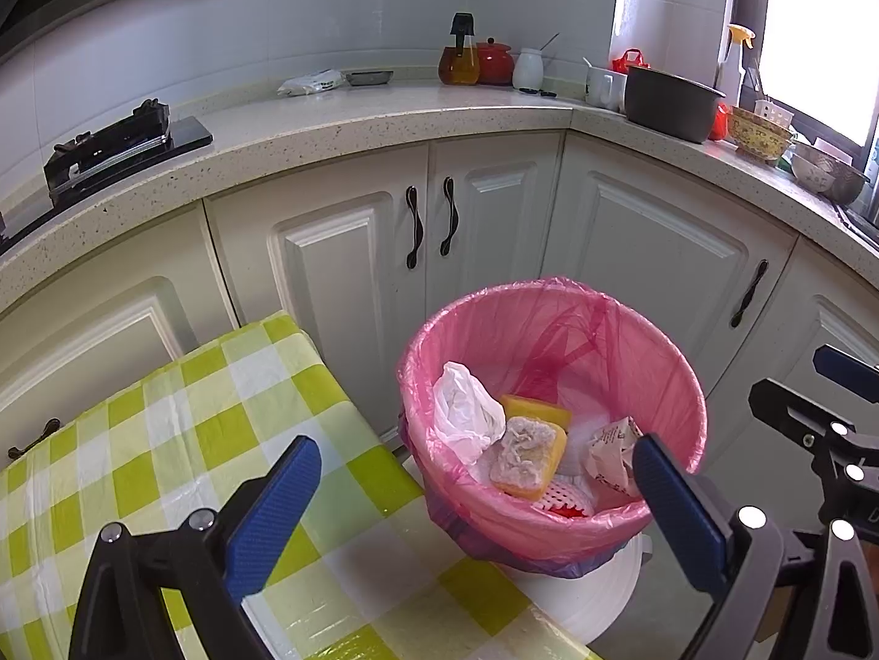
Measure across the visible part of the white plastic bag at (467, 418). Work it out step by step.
Real size ≈ 6.6 cm
Endpoints: (434, 383), (491, 443)
Apparent size = sqrt((491 - 434)^2 + (443 - 383)^2) = 83 px
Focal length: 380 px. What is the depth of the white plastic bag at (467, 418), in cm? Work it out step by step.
Distance = focal length * real size / apparent size = 380 * 6.6 / 83 = 30.2 cm
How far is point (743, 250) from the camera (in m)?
0.471
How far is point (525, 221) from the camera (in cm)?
70.1
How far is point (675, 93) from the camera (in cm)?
44.7
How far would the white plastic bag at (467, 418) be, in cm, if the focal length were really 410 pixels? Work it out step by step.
Distance = focal length * real size / apparent size = 410 * 6.6 / 83 = 32.6 cm
